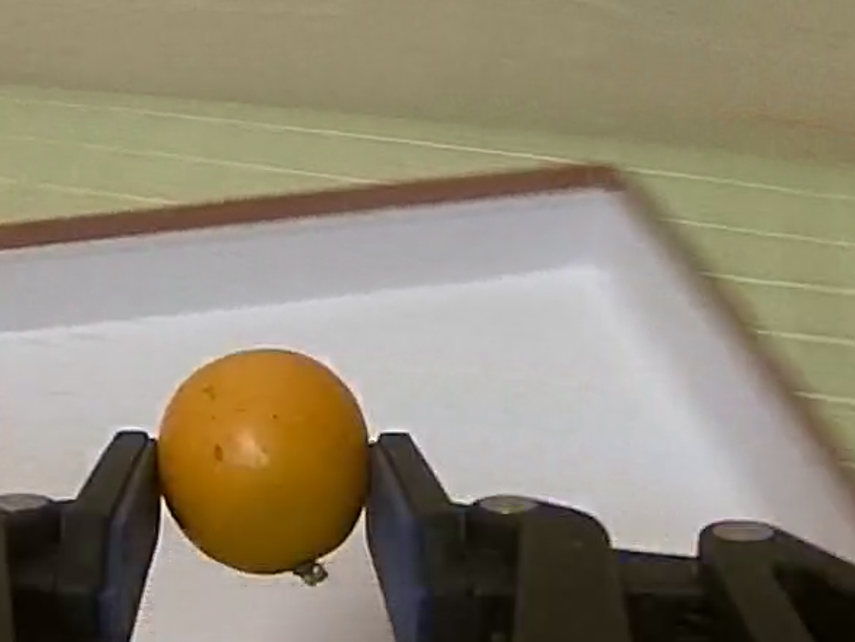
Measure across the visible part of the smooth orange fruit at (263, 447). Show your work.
Actual span: about 3.1 cm
Endpoints: (248, 574), (276, 349)
Span in pixels = sqrt((276 - 248)^2 + (574 - 349)^2) = 227 px
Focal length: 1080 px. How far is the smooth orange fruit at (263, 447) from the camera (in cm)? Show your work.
Distance from the camera = focal length * actual span / span in pixels = 1080 * 3.1 / 227 = 14.7 cm
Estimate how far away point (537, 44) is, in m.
0.505
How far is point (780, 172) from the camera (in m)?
0.456
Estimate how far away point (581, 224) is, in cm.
39.0
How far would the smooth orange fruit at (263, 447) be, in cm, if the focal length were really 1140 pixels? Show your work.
Distance from the camera = focal length * actual span / span in pixels = 1140 * 3.1 / 227 = 15.6 cm
